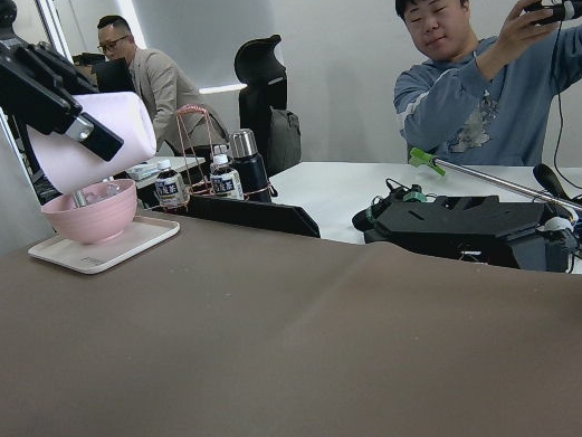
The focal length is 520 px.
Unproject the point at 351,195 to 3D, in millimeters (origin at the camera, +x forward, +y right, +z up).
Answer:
(1362, 160, 62)

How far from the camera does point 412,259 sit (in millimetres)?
732

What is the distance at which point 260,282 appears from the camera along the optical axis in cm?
77.2

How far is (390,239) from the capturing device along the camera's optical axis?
80.6cm

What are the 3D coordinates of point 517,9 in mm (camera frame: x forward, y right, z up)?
(1012, 447, 412)

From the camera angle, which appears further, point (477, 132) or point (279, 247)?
point (477, 132)

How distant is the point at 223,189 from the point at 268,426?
0.72m

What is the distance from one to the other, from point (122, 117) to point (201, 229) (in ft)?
1.94

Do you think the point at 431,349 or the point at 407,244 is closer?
the point at 431,349

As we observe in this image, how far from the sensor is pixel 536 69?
1.32 meters

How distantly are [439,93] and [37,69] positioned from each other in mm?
994

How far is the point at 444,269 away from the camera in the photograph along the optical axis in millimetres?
685

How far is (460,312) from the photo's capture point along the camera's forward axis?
586mm

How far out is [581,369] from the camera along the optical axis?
461 millimetres

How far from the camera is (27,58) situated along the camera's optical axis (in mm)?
443

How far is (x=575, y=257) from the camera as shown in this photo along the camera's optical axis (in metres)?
0.83

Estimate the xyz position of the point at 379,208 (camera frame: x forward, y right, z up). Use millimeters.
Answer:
(985, 169, 19)

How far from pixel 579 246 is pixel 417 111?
1.924 feet

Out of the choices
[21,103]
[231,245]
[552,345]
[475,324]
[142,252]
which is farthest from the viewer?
[142,252]

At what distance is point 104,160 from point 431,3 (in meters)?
1.15

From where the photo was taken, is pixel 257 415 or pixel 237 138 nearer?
pixel 257 415

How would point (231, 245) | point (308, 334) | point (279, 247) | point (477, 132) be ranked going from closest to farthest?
point (308, 334) < point (279, 247) < point (231, 245) < point (477, 132)

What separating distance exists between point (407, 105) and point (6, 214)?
1.35 m
